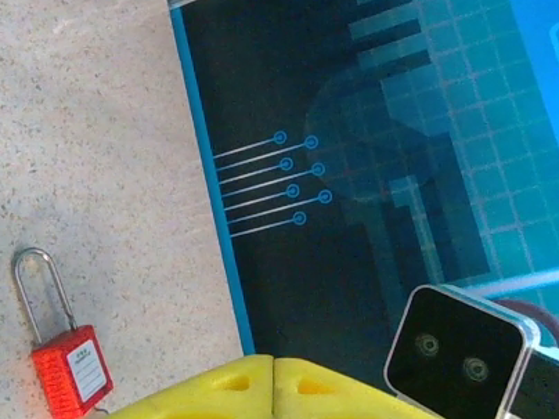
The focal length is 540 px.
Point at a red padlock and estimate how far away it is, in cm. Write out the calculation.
Location: (69, 365)
Endpoints: (29, 249), (86, 412)
Apparent size = √((86 - 29)² + (412 - 249)²) = 173 px
True size ≈ 10.6 cm
Distance from the camera = focal length · true size / apparent size = 540 · 10.6 / 173 = 33.1 cm
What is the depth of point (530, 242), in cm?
61.4
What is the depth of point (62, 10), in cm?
45.4
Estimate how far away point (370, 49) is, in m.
0.693
